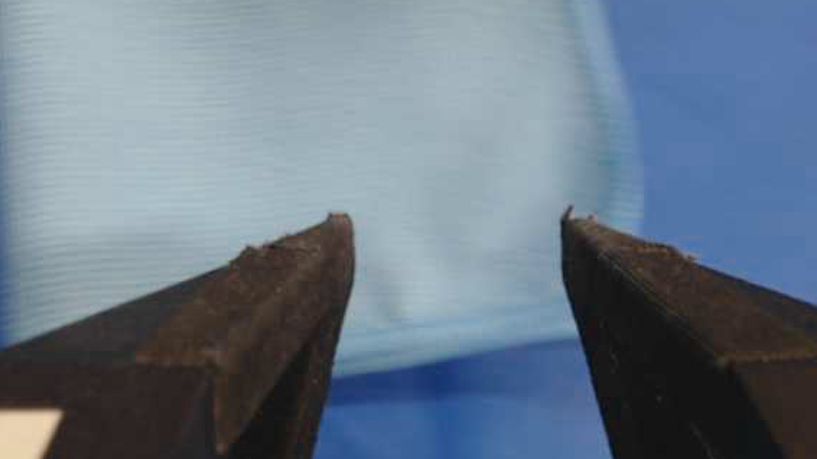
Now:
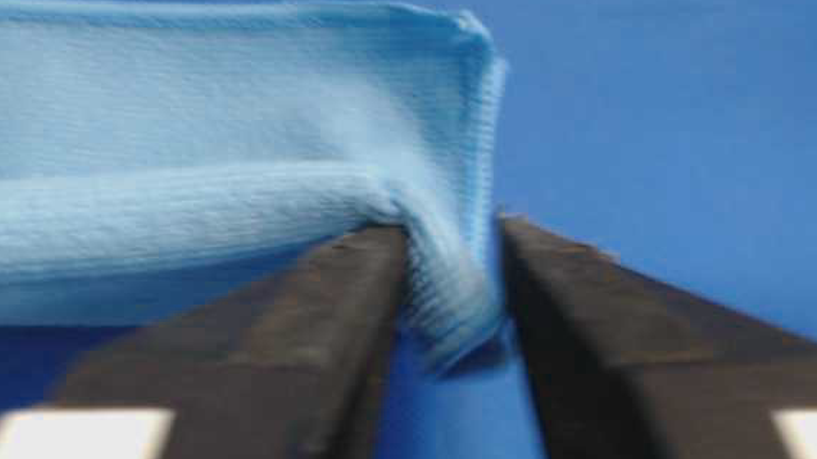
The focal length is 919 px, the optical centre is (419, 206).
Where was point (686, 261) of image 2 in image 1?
out of view
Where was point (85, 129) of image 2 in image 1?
out of view
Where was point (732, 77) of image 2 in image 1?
out of view
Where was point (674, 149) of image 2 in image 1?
out of view
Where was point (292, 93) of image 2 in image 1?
out of view
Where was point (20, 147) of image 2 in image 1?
out of view
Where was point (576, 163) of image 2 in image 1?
out of view
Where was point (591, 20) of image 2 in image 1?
out of view
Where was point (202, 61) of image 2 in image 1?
out of view
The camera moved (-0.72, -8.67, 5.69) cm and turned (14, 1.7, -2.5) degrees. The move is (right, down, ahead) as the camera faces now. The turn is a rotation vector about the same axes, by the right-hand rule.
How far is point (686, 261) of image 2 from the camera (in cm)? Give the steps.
In image 1: out of view, so can't triangulate
Depth by eye ≈ 23.4 cm
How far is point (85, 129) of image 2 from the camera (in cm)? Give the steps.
In image 1: out of view, so can't triangulate
Depth by eye ≈ 20.9 cm
